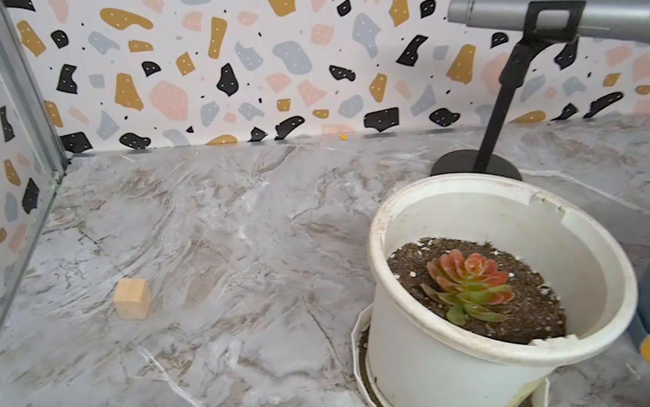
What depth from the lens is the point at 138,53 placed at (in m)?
0.573

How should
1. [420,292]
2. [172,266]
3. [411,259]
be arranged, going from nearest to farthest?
1. [420,292]
2. [411,259]
3. [172,266]

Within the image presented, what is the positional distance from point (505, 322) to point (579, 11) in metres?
0.284

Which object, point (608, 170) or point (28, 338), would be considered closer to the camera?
point (28, 338)

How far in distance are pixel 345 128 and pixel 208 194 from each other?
0.857 feet

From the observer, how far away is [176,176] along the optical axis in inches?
22.90

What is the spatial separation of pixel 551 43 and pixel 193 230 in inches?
16.35

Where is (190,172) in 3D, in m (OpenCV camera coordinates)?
(-0.191, -0.038, 0.586)

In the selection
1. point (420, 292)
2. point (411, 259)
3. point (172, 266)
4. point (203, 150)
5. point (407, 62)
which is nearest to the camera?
point (420, 292)

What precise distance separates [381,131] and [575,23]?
304 millimetres

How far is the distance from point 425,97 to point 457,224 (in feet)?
1.225

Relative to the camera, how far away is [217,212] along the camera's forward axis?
53.1cm

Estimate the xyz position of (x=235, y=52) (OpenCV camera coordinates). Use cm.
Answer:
(-12.8, -18.9, 60.8)

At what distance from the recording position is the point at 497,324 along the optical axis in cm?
32.9

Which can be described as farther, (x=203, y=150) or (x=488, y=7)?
(x=203, y=150)

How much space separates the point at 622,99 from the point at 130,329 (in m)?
0.754

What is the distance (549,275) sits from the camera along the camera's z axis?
0.364 meters

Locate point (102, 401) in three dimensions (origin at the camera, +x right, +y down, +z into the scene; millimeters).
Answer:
(-202, 167, 336)

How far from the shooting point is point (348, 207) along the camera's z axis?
552mm

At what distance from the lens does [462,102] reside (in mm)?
741

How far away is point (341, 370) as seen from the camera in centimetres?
38.4

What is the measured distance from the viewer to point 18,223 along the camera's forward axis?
0.518 meters
